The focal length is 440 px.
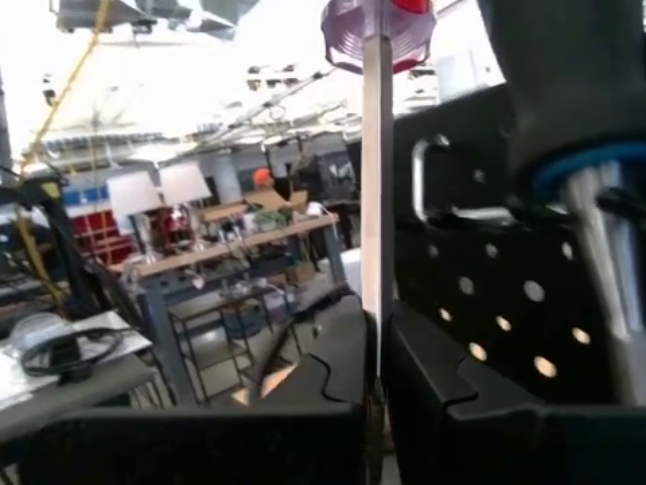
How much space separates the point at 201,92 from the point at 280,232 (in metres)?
3.018

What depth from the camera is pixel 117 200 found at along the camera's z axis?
2.297m

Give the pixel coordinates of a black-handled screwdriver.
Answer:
(578,94)

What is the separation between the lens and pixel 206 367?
264.2 centimetres

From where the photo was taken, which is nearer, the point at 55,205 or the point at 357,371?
the point at 357,371

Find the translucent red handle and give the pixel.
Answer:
(373, 28)

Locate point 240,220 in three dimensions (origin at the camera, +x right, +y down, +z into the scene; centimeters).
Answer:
(-51.9, -13.8, 276.2)

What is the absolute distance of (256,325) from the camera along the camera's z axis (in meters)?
2.924

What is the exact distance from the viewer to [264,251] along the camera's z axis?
2.829 m

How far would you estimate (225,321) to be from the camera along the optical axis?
2.829 meters

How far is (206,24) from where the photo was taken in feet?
12.226

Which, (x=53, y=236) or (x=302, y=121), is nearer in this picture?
(x=53, y=236)

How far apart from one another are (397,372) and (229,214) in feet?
8.975

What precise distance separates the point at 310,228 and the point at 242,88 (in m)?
2.970

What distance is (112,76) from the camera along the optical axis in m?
4.430

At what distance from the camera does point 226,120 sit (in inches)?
205.23

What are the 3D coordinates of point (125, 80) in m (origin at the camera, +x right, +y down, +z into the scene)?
(-2.028, -1.668, 4.528)

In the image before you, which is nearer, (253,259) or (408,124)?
(408,124)

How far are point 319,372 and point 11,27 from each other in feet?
13.804
